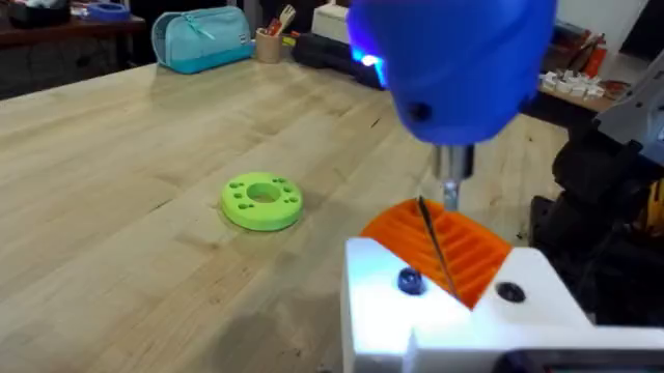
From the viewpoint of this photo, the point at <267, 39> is 78.2 centimetres away.
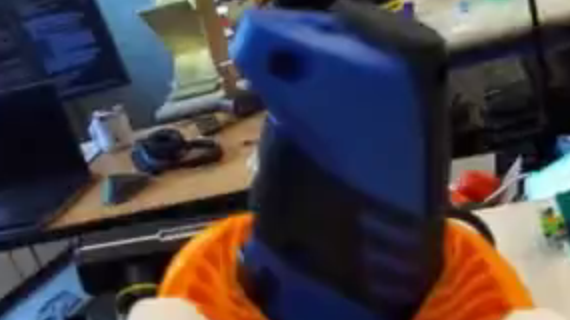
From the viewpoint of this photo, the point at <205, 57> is 247.9 centimetres away.
